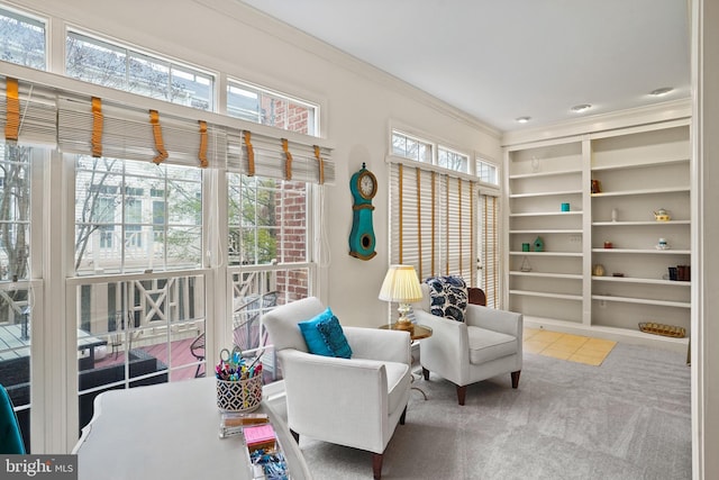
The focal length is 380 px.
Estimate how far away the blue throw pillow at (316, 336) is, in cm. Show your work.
Endpoints: (326, 307), (326, 356)
True size: about 30.3 cm
Size in pixels = 356 - 307 = 49 px
Depth = focal length * true size / size in pixels = 380 * 30.3 / 49 = 235.0 cm
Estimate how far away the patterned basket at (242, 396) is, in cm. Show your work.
Endpoints: (216, 393), (262, 393)
True size: about 15.4 cm
Size in pixels = 262 - 216 = 46 px
Depth = focal length * true size / size in pixels = 380 * 15.4 / 46 = 127.2 cm
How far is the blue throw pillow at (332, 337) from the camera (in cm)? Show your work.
Endpoints: (327, 310), (348, 359)
True size: about 34.1 cm
Size in pixels = sqrt((348 - 327)^2 + (359 - 310)^2) = 53 px
Depth = focal length * true size / size in pixels = 380 * 34.1 / 53 = 244.5 cm
